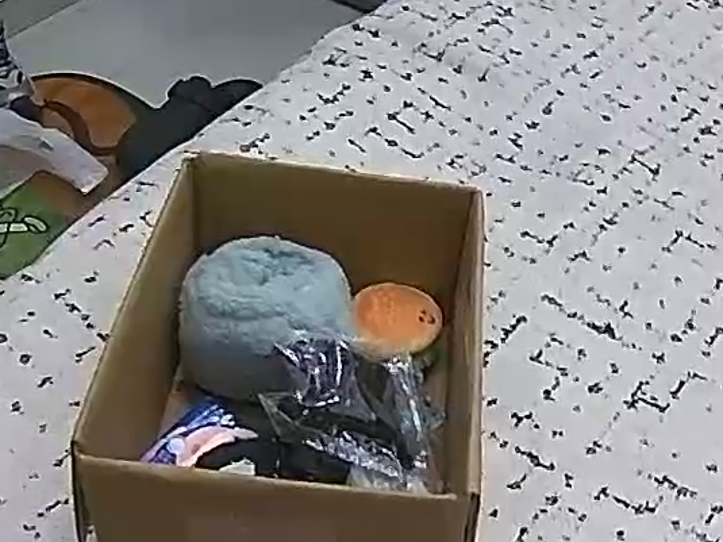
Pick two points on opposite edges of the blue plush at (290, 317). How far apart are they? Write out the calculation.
Actual size ~ 8.2 cm
Edge pixels: (178, 324), (352, 314)
Size in pixels = sqrt((352 - 178)**2 + (324 - 314)**2) = 174 px
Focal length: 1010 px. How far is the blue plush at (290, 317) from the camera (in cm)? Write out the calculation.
Depth = focal length * actual size / size in pixels = 1010 * 8.2 / 174 = 47.6 cm
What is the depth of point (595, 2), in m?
0.865
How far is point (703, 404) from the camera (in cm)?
53.7
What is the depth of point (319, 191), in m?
0.502
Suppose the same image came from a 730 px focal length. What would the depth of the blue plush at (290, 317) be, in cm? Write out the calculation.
Depth = focal length * actual size / size in pixels = 730 * 8.2 / 174 = 34.4 cm
